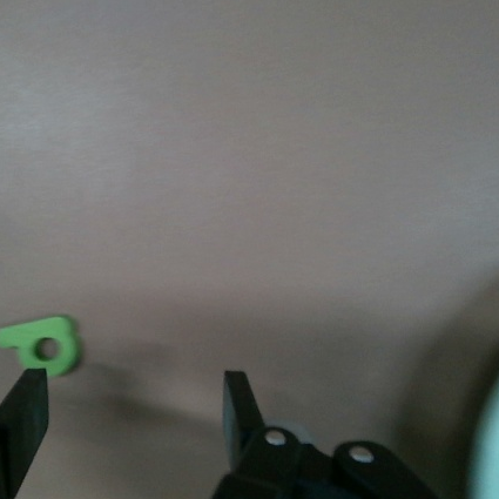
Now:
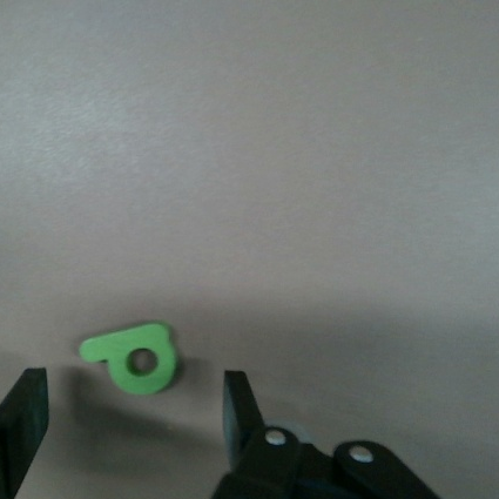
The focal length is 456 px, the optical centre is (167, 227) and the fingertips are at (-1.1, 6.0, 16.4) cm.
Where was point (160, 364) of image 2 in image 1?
[62, 351]
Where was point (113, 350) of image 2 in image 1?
[21, 338]
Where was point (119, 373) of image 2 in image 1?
[26, 358]
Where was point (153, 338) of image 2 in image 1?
[56, 329]
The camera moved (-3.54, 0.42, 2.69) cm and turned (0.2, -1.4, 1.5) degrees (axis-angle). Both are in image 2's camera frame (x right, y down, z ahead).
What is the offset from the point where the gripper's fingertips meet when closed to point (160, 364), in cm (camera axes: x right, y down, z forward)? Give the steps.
In image 1: (62, 351)
Lens distortion: small
Without the rotation = (62, 351) rotated by (-0.2, 1.4, -1.5) degrees = (77, 355)
Disparity in x = 77 - 160 = -83 px
Pixels from centre = 77 - 167 = -90 px
Depth = (focal length × move right - pixels from centre × move ahead) / disparity = (456 × (-3.54) - (-90) × 2.69) / (-83) = (-1614.24 - (-242.1)) / (-83) = -1372.14 / (-83) = 16.5 cm
Right of the camera = (x - centre x) × depth / focal length = (160 - 167) × 16.5 / 456 = -0.3 cm
Down from the camera = (y - centre y) × depth / focal length = (364 - 227) × 16.5 / 456 = 5.0 cm
Offset = (right, down, depth) - fingertips = (-0.3, 5.0, 16.5) - (-1.1, 6.0, 16.4) = (0.8, -1.0, 0.1) cm
Between the fingers? yes
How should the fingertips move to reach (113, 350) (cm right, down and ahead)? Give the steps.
In image 1: (21, 338)
Lens distortion: small
Without the rotation = (21, 338) rotated by (-0.2, 1.4, -1.5) degrees = (36, 342)
Disparity in x = 36 - 113 = -77 px
Pixels from centre = 36 - 167 = -131 px
Depth = (focal length × move right - pixels from centre × move ahead) / disparity = (456 × (-3.54) - (-131) × 2.69) / (-77) = (-1614.24 - (-352.39)) / (-77) = -1261.85 / (-77) = 16.4 cm
Right of the camera = (x - centre x) × depth / focal length = (113 - 167) × 16.4 / 456 = -1.9 cm
Down from the camera = (y - centre y) × depth / focal length = (350 - 227) × 16.4 / 456 = 4.4 cm
Offset = (right, down, depth) - fingertips = (-1.9, 4.4, 16.4) - (-1.1, 6.0, 16.4) = (-0.8, -1.6, 0.0) cm
Between the fingers? maybe
